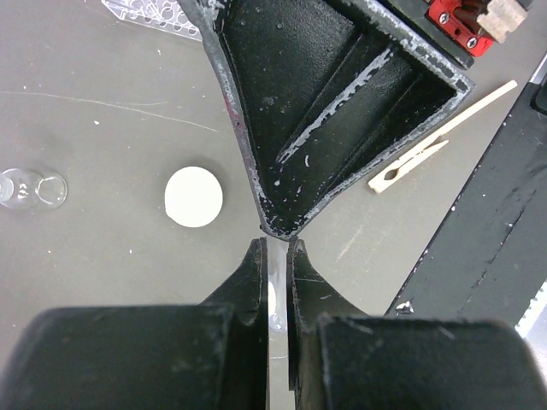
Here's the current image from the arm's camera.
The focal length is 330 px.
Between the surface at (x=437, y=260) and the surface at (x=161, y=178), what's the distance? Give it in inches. 12.6in
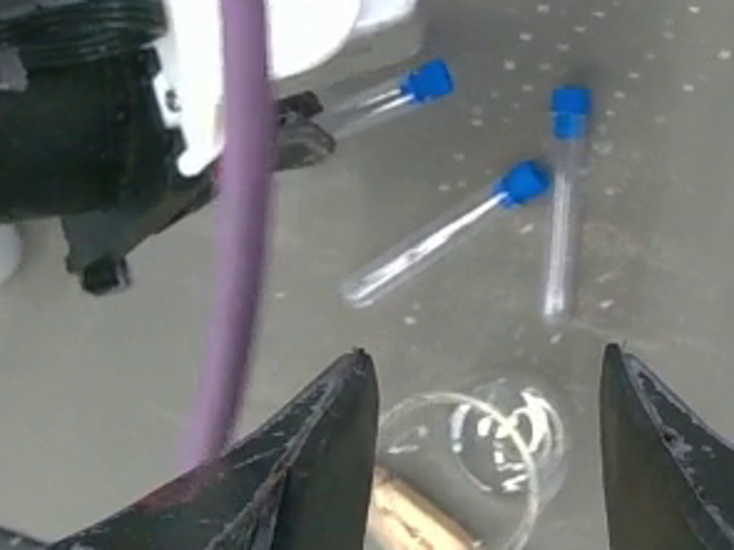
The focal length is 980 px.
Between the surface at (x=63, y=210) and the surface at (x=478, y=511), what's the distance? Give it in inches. 7.6in
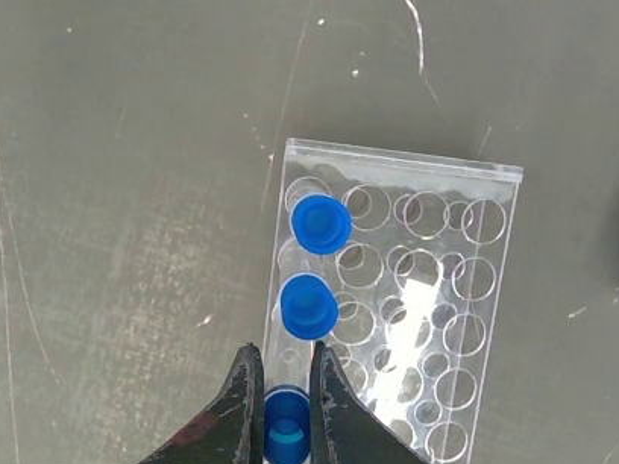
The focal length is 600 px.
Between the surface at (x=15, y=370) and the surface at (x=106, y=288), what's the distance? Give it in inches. 1.9in
